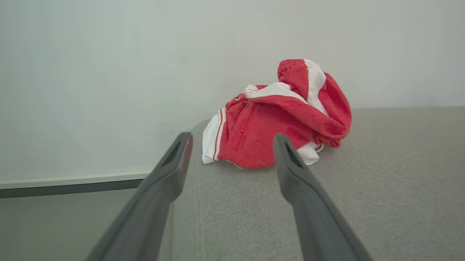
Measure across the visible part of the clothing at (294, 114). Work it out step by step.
True size ~ 20.2 cm
Opposite edges: (229, 162), (337, 84)
Size in the image = sqrt((337 - 229)**2 + (162 - 84)**2) = 133 px
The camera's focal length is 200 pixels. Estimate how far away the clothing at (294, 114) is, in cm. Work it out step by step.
Depth = focal length * true size / size in the image = 200 * 20.2 / 133 = 30.4 cm
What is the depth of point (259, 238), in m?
0.221
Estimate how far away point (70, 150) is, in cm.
58.9
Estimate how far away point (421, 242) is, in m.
0.201
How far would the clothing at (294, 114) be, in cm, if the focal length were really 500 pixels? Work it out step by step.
Depth = focal length * true size / size in the image = 500 * 20.2 / 133 = 75.9 cm
